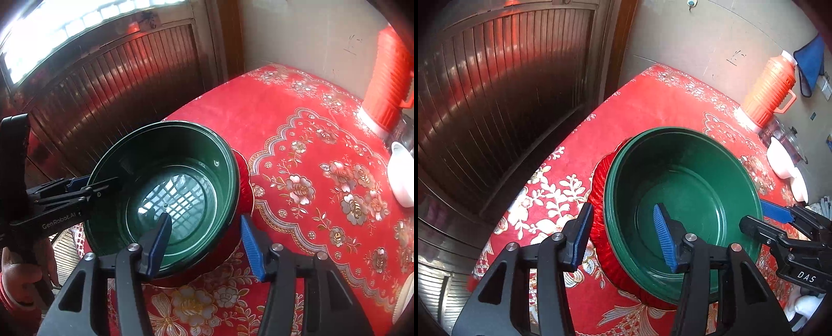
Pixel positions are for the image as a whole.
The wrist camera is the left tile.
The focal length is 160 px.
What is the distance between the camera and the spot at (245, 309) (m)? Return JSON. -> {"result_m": 0.123}
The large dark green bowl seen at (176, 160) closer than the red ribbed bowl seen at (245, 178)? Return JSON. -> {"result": false}
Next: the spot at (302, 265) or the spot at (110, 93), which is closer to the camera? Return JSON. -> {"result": "spot at (302, 265)"}
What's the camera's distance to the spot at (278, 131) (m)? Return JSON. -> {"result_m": 0.259}
